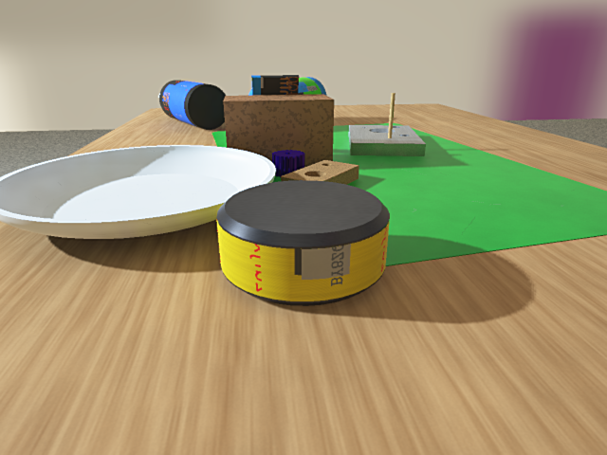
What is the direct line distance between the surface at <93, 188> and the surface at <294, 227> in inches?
8.8
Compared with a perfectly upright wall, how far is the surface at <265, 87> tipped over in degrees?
30
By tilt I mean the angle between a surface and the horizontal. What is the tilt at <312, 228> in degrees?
1
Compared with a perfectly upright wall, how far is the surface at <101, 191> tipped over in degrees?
90
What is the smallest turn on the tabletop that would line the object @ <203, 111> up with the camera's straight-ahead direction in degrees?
35
